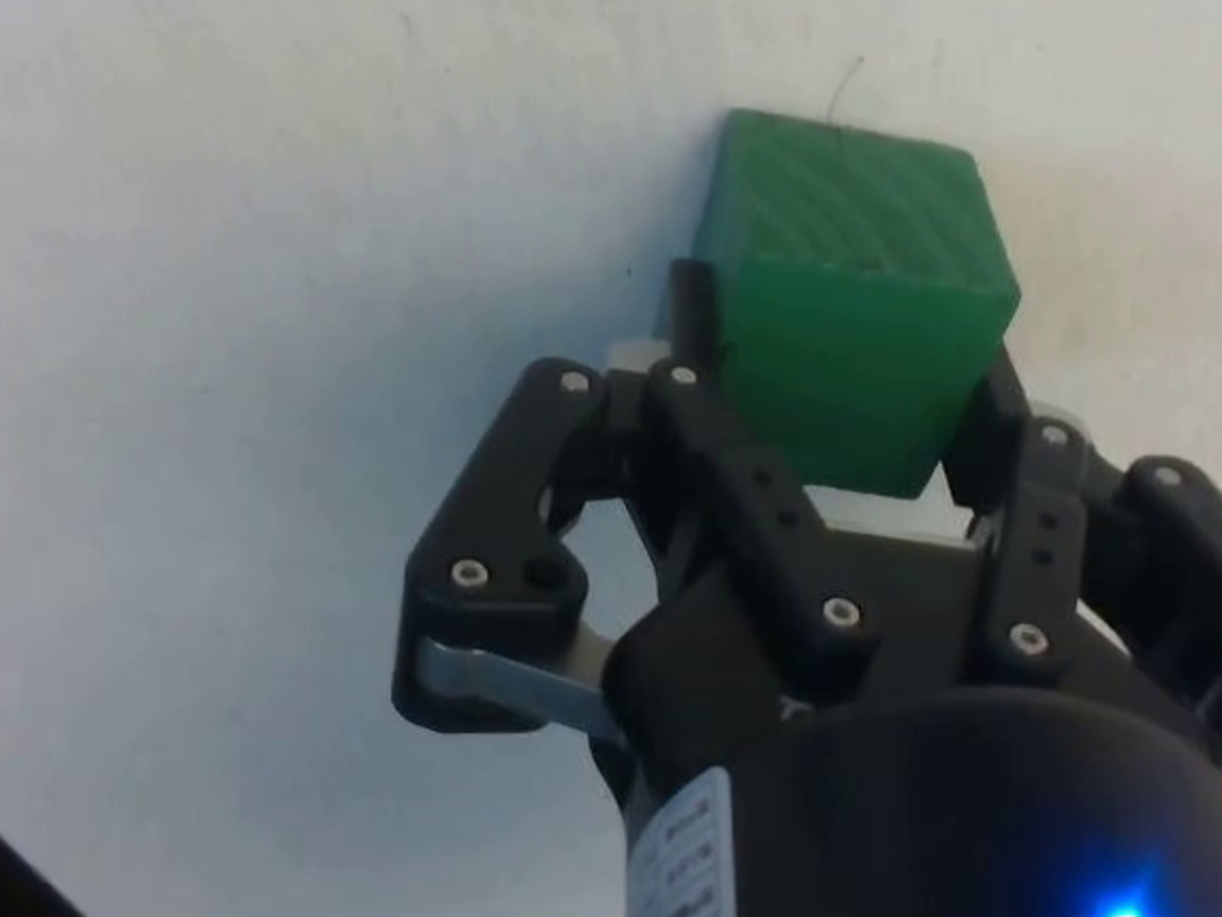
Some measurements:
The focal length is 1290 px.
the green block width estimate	5.1 centimeters
